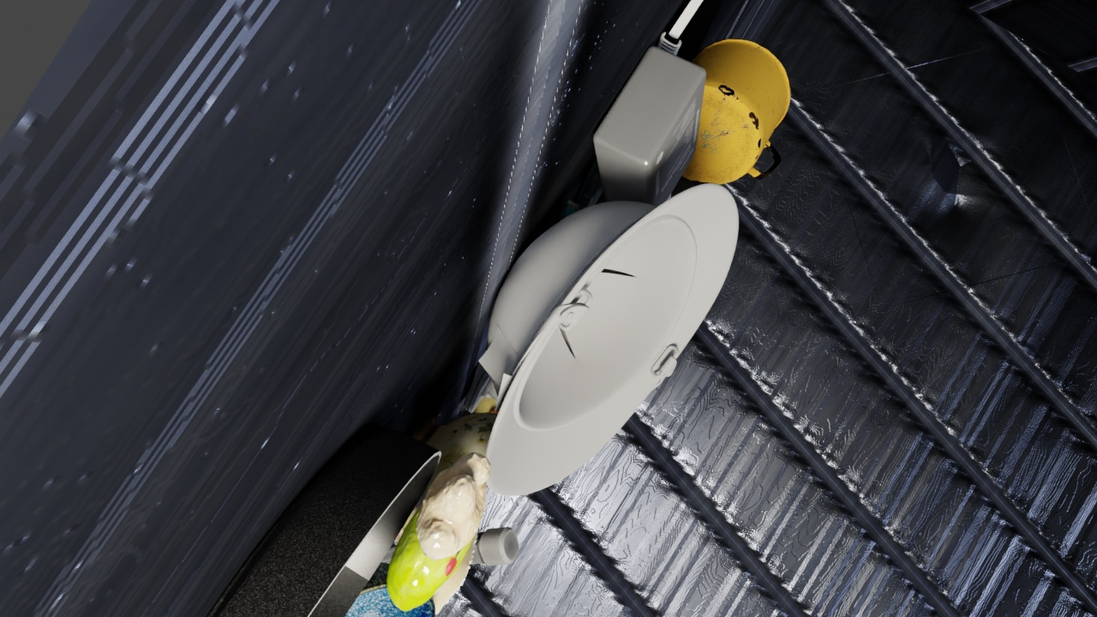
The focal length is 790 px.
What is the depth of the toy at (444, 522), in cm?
50.6
